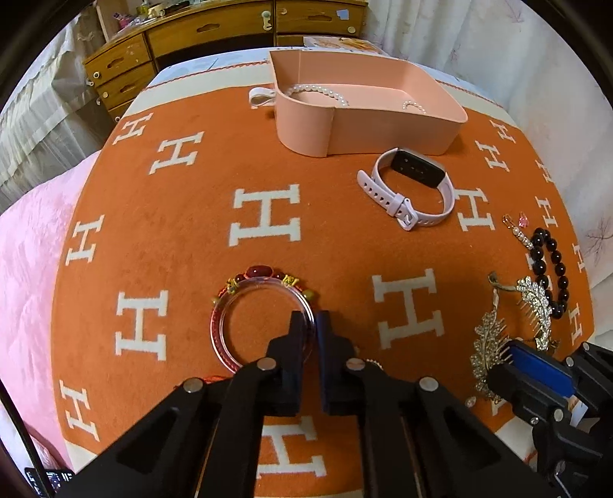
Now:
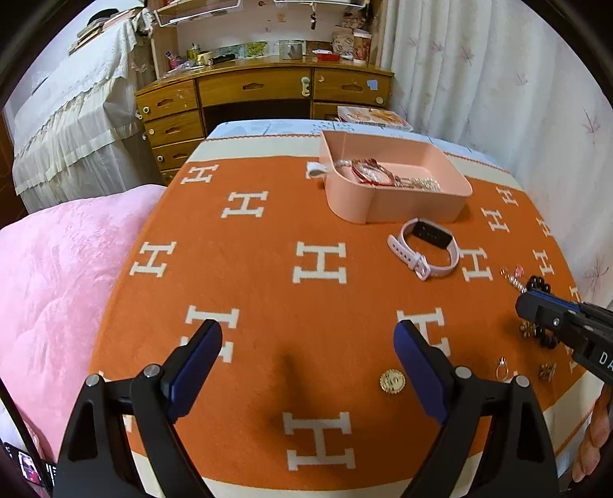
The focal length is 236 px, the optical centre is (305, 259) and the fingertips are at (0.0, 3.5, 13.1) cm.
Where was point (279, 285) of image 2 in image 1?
[213, 252]
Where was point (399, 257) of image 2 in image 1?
[374, 199]
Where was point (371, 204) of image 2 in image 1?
[332, 130]
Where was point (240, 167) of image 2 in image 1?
[176, 111]
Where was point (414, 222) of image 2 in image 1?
[393, 152]
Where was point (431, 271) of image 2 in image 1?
[418, 218]
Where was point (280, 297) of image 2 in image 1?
[214, 269]
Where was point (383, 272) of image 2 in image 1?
[352, 221]
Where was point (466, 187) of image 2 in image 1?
[459, 111]
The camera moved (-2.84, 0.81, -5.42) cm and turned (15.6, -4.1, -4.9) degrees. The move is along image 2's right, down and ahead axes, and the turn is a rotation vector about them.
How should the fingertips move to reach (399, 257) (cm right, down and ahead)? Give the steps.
Same point in image 1: (374, 199)
Lens distortion: too large to triangulate
Estimated depth ≈ 21.3 cm
Right of the camera ≈ 9.1 cm
Down from the camera ≈ -0.3 cm
From the fingertips = (right, down, depth) − fingertips = (9.1, -0.3, 21.3) − (0.0, 3.5, 13.1) = (9.1, -3.8, 8.2) cm
Between the fingers? no
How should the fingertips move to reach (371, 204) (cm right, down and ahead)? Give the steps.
Same point in image 1: (332, 130)
Lens distortion: significant, but it mostly cancels in the depth
Corrected for the turn = (332, 130) rotated by (-15.6, 4.1, 4.9) degrees = (353, 206)
Parallax in x = 353 − 371 = -18 px
Pixels from centre = 353 − 305 = 48 px
Depth = (focal length × move right − pixels from centre × move ahead) ÷ parallax = (236 × (-2.84) − 48 × (-5.42)) ÷ (-18) = (-670.24 − (-260.16)) ÷ (-18) = -410.08 ÷ (-18) = 22.8 cm
Right of the camera ≈ 6.7 cm
Down from the camera ≈ -5.6 cm
From the fingertips = (right, down, depth) − fingertips = (6.7, -5.6, 22.8) − (0.0, 3.5, 13.1) = (6.7, -9.1, 9.7) cm
Between the fingers? no
